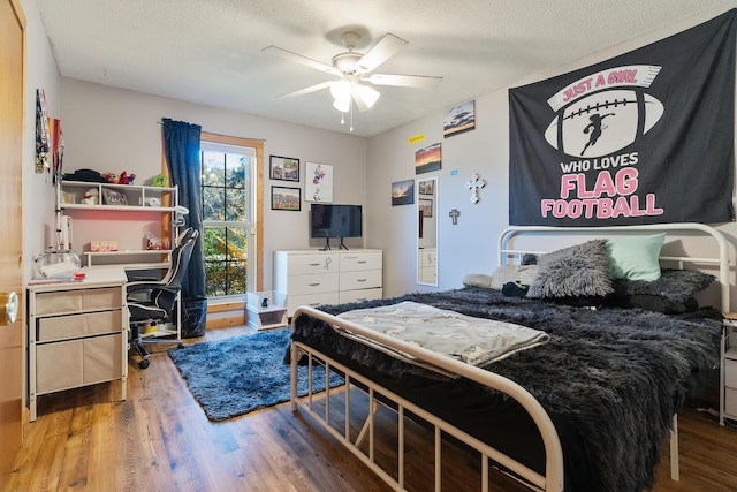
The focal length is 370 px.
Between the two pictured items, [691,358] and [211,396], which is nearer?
[691,358]

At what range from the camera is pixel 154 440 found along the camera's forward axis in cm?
186

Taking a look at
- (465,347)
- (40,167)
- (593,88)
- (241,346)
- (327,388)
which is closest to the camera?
(465,347)

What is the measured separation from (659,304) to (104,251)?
167 inches

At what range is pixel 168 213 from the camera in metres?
3.74

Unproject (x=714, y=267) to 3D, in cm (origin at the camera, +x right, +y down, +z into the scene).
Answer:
(214, 14, 228)

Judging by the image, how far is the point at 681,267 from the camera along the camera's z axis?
236cm

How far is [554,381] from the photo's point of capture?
1.12 m

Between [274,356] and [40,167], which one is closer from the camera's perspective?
[40,167]

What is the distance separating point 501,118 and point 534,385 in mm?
2927

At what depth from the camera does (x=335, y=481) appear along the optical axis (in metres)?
1.55

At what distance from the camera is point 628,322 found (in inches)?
74.6

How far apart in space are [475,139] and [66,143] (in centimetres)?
378

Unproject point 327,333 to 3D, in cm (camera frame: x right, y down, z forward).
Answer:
(-20, 43, 179)

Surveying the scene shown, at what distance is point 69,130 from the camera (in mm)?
3301

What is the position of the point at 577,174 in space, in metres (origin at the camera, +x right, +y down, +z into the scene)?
(1.62, -0.55, 2.85)

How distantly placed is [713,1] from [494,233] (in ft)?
6.72

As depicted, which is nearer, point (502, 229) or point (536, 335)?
point (536, 335)

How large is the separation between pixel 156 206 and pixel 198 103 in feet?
4.03

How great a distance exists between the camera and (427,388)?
48.5 inches

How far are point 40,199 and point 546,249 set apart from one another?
3.74 meters

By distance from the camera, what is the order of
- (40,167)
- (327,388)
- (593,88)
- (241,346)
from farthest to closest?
(241,346) → (593,88) → (40,167) → (327,388)

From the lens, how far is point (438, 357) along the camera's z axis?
1.12 metres
